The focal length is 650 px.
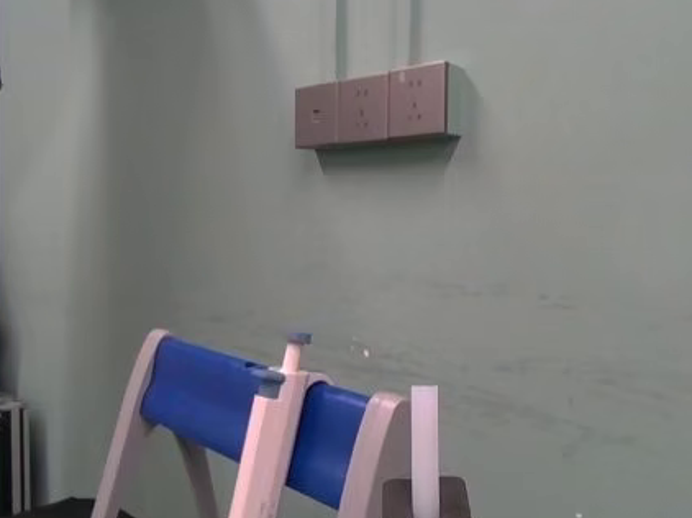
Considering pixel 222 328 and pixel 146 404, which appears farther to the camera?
pixel 222 328

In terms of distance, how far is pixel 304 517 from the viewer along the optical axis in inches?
38.66

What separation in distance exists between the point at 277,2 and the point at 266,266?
0.412 metres

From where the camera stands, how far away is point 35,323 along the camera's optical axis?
64.72 inches

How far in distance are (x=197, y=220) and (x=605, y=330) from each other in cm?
74.4

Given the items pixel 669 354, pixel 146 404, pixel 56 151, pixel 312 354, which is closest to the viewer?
pixel 146 404

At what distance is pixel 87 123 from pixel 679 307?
1253 millimetres

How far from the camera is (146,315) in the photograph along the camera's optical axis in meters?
1.285

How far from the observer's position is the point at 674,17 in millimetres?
620

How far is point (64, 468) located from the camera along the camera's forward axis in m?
1.554

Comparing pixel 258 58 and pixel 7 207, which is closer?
pixel 258 58

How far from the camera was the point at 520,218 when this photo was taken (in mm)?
737

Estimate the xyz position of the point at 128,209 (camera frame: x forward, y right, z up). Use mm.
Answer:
(1324, -434, 100)

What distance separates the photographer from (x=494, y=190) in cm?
76.0

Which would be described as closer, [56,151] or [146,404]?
[146,404]

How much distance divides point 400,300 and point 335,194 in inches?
7.47

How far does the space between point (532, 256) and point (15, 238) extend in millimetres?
1447

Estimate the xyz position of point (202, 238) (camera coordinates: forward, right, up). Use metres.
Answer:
(1.154, -0.250, 0.036)

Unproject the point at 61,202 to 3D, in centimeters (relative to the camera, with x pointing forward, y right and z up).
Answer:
(153.0, -65.5, 13.0)

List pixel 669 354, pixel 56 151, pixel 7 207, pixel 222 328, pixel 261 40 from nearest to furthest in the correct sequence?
pixel 669 354 < pixel 261 40 < pixel 222 328 < pixel 56 151 < pixel 7 207

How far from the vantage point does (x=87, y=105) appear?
143.2cm

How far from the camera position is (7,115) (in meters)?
1.733

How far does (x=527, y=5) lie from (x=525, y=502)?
1.885ft
